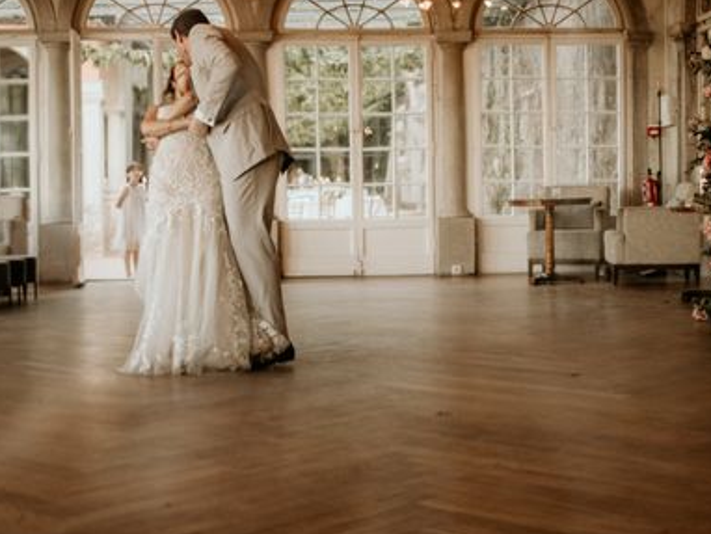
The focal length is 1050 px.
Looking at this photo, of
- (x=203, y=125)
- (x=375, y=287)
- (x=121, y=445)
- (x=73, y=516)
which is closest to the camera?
(x=73, y=516)

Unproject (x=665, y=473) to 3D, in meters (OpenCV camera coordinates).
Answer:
(0.70, 0.47, 2.38)

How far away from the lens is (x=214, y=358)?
12.9 ft

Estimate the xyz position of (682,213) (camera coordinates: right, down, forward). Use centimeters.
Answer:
(248, -41, 792)

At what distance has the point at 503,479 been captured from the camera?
234cm

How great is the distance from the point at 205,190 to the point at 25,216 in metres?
5.09

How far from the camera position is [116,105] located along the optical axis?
14437 millimetres

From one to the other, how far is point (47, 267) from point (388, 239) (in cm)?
300

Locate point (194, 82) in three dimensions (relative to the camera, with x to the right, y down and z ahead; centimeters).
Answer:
(-63, -72, 413)

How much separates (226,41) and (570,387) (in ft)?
6.09

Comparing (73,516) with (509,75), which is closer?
(73,516)

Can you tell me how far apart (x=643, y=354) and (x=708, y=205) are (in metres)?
1.84

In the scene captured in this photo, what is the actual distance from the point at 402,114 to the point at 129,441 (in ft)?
23.5

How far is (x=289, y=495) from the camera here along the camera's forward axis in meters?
2.21

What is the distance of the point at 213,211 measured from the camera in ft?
13.0

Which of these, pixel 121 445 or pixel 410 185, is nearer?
pixel 121 445

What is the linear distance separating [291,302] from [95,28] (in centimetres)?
377

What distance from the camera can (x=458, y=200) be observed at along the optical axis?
948cm

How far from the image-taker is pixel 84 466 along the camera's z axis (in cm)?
252

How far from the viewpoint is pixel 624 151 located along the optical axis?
956 centimetres

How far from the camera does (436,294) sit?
7440 mm

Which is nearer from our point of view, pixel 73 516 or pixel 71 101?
pixel 73 516

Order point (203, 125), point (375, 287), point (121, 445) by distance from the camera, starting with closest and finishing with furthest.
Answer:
point (121, 445), point (203, 125), point (375, 287)
